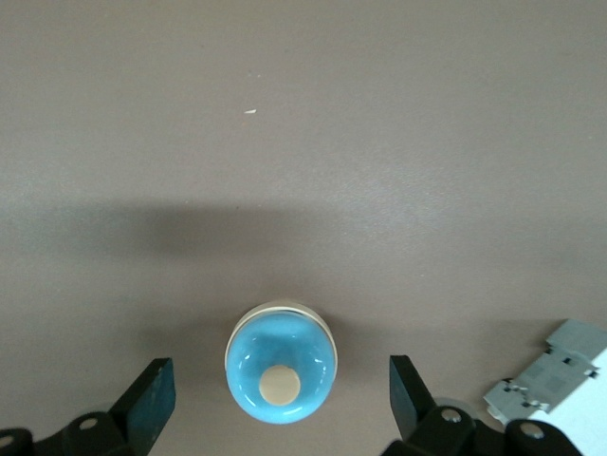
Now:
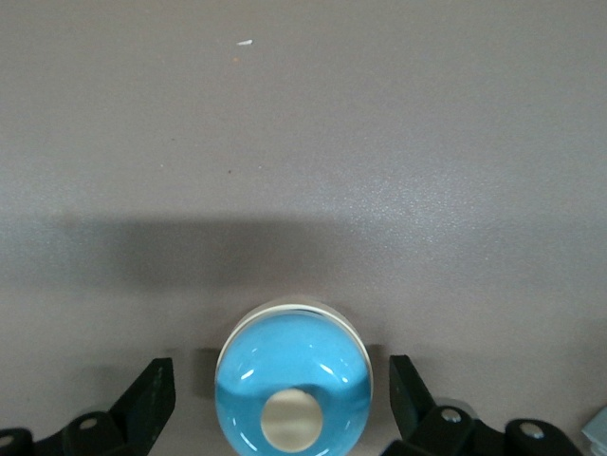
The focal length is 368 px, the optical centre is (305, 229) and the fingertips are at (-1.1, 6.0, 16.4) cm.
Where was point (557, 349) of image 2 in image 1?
[470, 339]
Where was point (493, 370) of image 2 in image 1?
[424, 354]
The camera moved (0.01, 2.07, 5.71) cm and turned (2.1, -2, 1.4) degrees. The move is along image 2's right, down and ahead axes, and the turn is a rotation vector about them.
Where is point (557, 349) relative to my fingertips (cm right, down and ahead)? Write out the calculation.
In image 1: (470, 339)
Lens distortion: small
Corrected for the turn = (470, 339) rotated by (-2.1, 2, -1.4) degrees = (491, 351)
Parallax in x = 491 - 557 = -66 px
Pixels from centre = 491 - 305 = 186 px
Depth = (focal length * move right - pixels from centre * move ahead) / parallax = (368 * 0.01 - 186 * 5.71) / (-66) = (3.68 - 1062.06) / (-66) = -1058.38 / (-66) = 16.0 cm
Right of the camera = (x - centre x) * depth / focal length = (557 - 305) * 16.0 / 368 = 11.0 cm
Down from the camera = (y - centre y) * depth / focal length = (349 - 229) * 16.0 / 368 = 5.2 cm
From the fingertips = (right, down, depth) - fingertips = (11.0, 5.2, 16.0) - (-1.1, 6.0, 16.4) = (12.1, -0.8, -0.4) cm
Between the fingers? no
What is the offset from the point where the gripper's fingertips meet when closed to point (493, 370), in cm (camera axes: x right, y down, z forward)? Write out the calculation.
In image 1: (424, 354)
Lens distortion: small
Corrected for the turn = (424, 354) rotated by (-2.1, 2, -1.4) degrees = (443, 368)
Parallax in x = 443 - 493 = -50 px
Pixels from centre = 443 - 305 = 138 px
Depth = (focal length * move right - pixels from centre * move ahead) / parallax = (368 * 0.01 - 138 * 5.71) / (-50) = (3.68 - 787.98) / (-50) = -784.3 / (-50) = 15.7 cm
Right of the camera = (x - centre x) * depth / focal length = (493 - 305) * 15.7 / 368 = 8.0 cm
Down from the camera = (y - centre y) * depth / focal length = (370 - 229) * 15.7 / 368 = 6.0 cm
From the fingertips = (right, down, depth) - fingertips = (8.0, 6.0, 15.7) - (-1.1, 6.0, 16.4) = (9.1, 0.0, -0.7) cm
Between the fingers? no
